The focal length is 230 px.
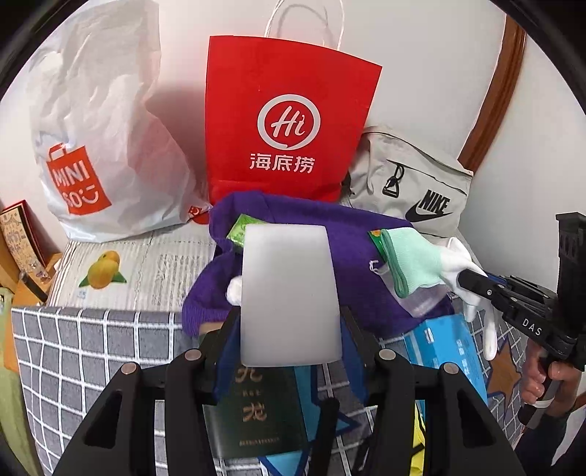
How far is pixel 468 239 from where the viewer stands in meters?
0.571

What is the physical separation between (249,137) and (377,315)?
0.300m

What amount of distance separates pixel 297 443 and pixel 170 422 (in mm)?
140

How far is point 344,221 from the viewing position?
14.88 inches

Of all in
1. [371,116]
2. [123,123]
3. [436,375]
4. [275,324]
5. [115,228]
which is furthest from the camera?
[371,116]

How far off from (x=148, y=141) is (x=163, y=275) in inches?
6.73

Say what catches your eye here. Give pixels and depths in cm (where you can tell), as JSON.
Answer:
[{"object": "red paper bag", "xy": [286, 116], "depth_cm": 25.8}, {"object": "frosted white pouch", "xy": [289, 293], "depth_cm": 11.2}, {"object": "purple cloth", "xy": [352, 234], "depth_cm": 37.4}, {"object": "dark green book", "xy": [256, 410], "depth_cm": 14.2}, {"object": "white Miniso plastic bag", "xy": [103, 146]}]

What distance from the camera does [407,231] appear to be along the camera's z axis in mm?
206

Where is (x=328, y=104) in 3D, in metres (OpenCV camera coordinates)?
(0.053, -0.201, 0.251)

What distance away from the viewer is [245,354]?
96 mm

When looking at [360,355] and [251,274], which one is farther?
[251,274]

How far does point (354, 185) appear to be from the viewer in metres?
0.405

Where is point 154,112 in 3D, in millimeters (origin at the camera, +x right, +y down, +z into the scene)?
(-236, -248, 283)

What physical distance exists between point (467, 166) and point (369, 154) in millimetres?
457

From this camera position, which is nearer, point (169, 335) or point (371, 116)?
point (169, 335)

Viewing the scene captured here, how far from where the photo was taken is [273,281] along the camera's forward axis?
0.377 feet

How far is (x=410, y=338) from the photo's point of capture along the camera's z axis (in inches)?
10.14

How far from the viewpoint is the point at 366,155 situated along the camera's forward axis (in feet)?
1.217
